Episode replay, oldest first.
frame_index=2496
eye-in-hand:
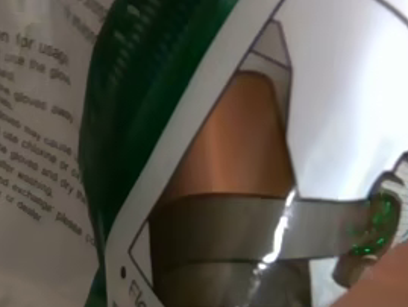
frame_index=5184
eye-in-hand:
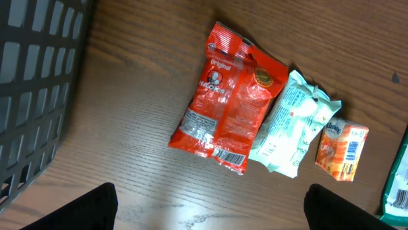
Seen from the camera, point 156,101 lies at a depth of 29.2 centimetres.
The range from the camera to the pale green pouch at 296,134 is 28.3 centimetres.
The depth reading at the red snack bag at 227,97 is 26.3 centimetres.
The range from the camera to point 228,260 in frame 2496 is 7.1 centimetres.
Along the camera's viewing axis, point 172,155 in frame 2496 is 7.6 centimetres out.
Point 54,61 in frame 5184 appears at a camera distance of 19.5 centimetres.
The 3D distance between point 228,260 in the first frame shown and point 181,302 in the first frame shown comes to 0.9 centimetres.
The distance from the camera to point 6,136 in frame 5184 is 15.8 centimetres.
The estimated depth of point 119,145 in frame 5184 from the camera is 30.2 centimetres.
